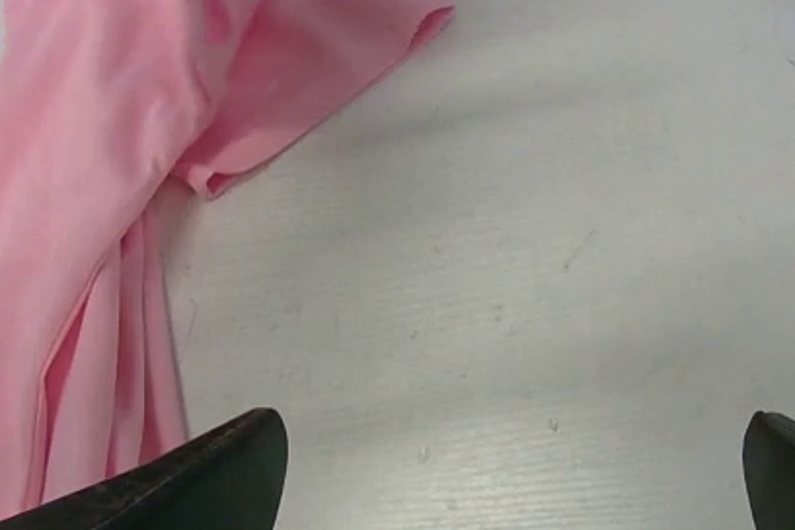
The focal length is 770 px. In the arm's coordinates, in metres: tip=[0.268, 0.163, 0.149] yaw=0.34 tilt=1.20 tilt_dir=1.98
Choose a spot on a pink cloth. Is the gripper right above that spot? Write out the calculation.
Pink cloth: at (156, 65)
Spot straight below the gripper: (573, 497)
Error right in the picture ≈ -0.207 m
Error up in the picture ≈ 0.218 m
Picture right, in the arm's axes = (cos(yaw), sin(yaw)) = (cos(0.34), sin(0.34)) = (0.943, 0.333)
Picture up, in the arm's axes = (-sin(yaw), cos(yaw)) = (-0.333, 0.943)
Move = error right × picture right + error up × picture up = -0.207 × (0.943, 0.333) + 0.218 × (-0.333, 0.943) = (-0.268, 0.137) m
Target = tip + move = (0.268, 0.163) + (-0.268, 0.137) = (0.000, 0.300) m
Distance to move = √((-0.268)² + 0.137²) = 0.301 m
Lined up (within 0.02 m)? 0.301 ≥ 0.02, so no
